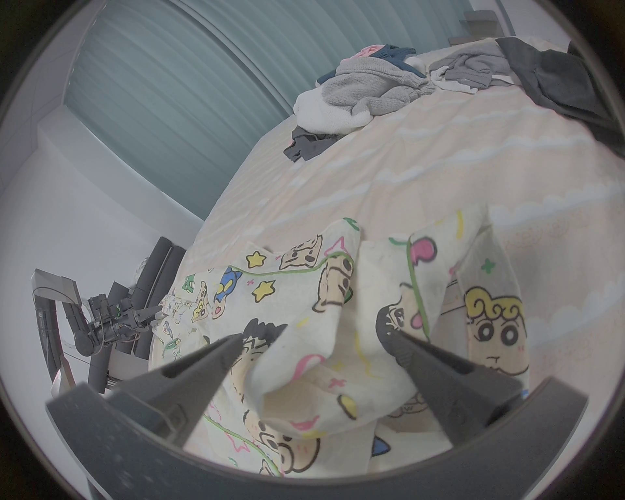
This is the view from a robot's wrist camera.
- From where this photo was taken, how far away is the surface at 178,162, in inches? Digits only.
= 49.5
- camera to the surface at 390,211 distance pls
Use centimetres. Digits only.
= 13.1
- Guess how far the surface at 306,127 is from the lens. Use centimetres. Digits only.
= 27.6
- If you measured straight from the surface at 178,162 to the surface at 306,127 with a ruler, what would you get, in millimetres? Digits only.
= 1746
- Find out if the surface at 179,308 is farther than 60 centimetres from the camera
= no
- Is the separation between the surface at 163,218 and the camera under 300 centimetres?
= yes
